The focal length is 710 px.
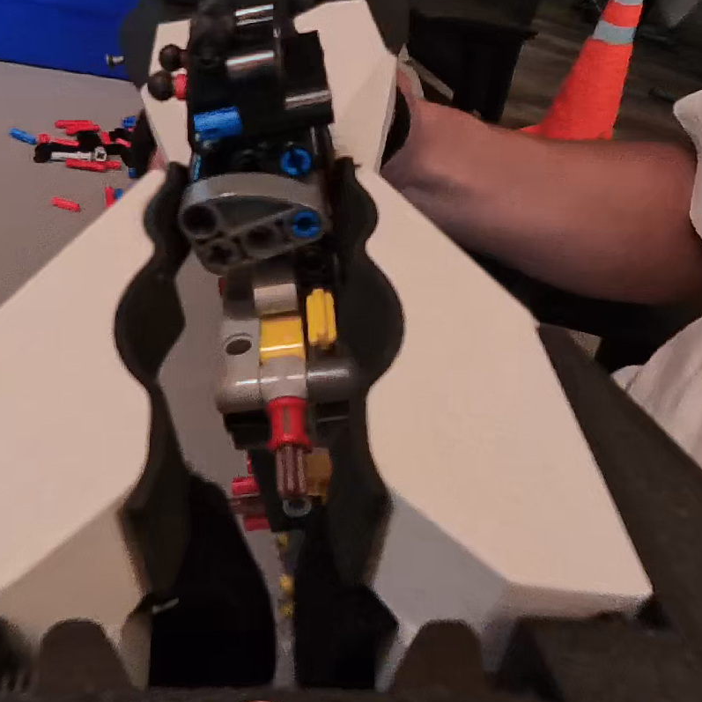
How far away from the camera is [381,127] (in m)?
0.18

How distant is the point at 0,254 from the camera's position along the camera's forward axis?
343 mm

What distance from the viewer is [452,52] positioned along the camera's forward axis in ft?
3.86

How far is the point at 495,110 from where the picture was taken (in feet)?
4.21

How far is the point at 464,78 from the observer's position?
1.15m

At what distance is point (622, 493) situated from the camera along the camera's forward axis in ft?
0.26
